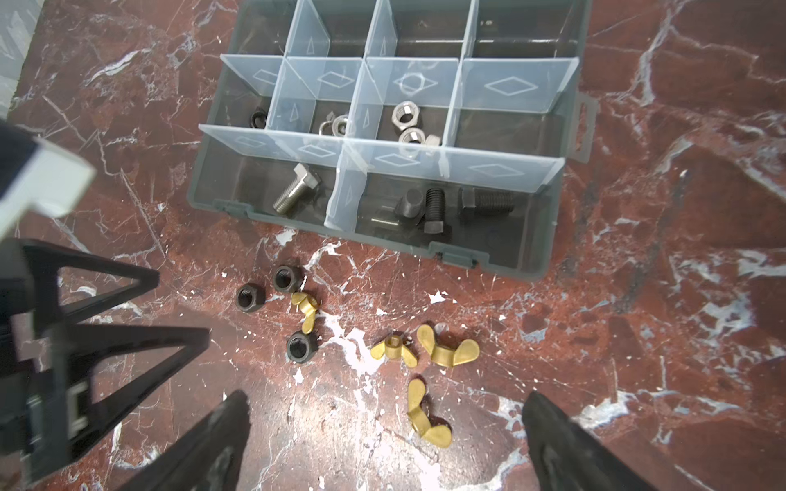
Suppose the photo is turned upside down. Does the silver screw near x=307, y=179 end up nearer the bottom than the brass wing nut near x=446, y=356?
yes

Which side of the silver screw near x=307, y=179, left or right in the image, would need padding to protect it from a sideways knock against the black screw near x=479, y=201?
right

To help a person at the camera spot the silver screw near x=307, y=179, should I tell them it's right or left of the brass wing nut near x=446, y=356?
left

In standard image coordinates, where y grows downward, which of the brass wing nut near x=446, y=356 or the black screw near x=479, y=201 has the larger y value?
the brass wing nut

